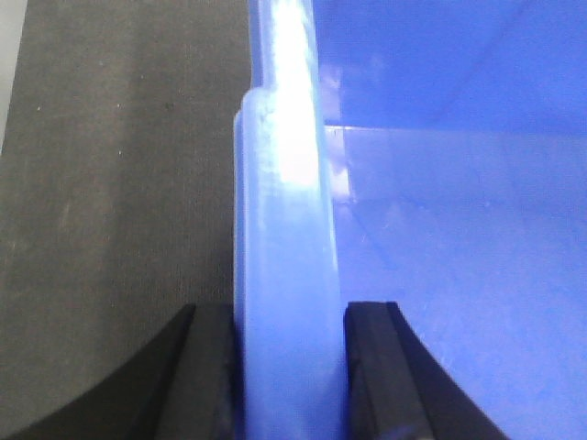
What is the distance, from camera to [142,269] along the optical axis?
0.36 m

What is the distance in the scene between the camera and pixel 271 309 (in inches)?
3.58

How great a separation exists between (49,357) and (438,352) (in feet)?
0.88

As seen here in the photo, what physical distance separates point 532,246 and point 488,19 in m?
0.16

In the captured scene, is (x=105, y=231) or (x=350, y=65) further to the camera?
(x=105, y=231)

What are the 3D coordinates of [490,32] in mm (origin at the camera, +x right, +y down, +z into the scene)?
(107, -87, 237)

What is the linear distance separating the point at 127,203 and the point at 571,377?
0.35 metres

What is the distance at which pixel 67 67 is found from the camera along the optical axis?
44.6 centimetres

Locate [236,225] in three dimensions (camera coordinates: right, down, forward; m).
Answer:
(-0.011, 0.006, 0.107)

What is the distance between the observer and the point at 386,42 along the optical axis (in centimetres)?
24.1

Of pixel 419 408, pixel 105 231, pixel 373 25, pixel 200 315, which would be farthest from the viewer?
pixel 105 231

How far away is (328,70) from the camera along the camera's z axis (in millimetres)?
261

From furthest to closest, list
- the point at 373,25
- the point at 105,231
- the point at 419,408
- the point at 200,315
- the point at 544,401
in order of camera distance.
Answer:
the point at 105,231 > the point at 544,401 > the point at 373,25 > the point at 200,315 > the point at 419,408

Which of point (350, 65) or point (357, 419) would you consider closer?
point (357, 419)

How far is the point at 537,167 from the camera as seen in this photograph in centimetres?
33.2

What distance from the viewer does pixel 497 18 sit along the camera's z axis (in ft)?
0.75

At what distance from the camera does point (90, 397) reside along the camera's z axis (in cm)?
7.1

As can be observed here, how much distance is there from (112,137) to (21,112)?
0.09m

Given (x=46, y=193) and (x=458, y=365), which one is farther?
(x=46, y=193)

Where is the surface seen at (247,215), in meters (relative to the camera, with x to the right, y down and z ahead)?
(-0.008, 0.003, 0.099)

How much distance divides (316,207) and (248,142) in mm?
22

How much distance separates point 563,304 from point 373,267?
127mm

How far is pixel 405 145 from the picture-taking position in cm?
32.2
